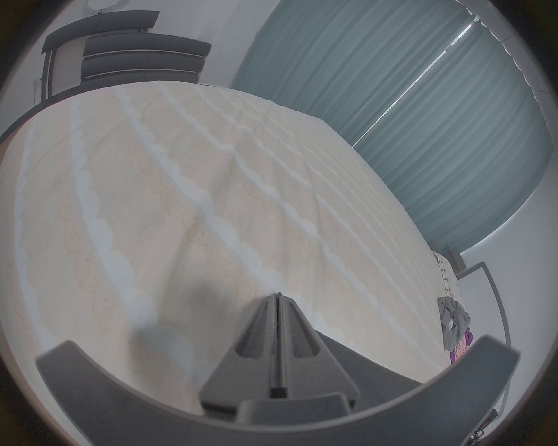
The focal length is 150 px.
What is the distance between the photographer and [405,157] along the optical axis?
100.8 cm

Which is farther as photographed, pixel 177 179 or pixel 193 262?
pixel 177 179

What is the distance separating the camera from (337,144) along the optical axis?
0.649m

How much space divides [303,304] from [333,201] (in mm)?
180

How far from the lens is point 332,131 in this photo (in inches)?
34.41

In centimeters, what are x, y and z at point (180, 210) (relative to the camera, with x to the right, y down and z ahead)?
(-7.2, -1.0, 10.0)

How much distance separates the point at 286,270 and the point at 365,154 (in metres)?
1.485

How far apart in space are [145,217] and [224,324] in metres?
0.088

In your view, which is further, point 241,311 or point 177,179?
point 177,179

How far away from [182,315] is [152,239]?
0.051 meters

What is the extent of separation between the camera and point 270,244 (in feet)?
0.430

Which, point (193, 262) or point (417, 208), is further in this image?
point (417, 208)

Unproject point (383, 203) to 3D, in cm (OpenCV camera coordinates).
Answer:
(40.0, -7.3, 50.0)

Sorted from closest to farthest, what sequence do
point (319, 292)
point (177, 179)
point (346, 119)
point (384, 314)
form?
1. point (177, 179)
2. point (319, 292)
3. point (384, 314)
4. point (346, 119)

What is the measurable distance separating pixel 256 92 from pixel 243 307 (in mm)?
2041

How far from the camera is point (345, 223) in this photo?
0.228m

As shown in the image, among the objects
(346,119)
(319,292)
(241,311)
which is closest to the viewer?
(241,311)

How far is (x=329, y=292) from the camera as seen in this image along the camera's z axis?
13.9 centimetres

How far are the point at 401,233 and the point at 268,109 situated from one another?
0.609 meters

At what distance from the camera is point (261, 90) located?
1347 millimetres

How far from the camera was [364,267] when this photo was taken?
195 millimetres

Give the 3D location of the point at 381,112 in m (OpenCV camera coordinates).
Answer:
(0.870, -0.939, 0.939)

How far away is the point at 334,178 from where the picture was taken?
31.9 cm
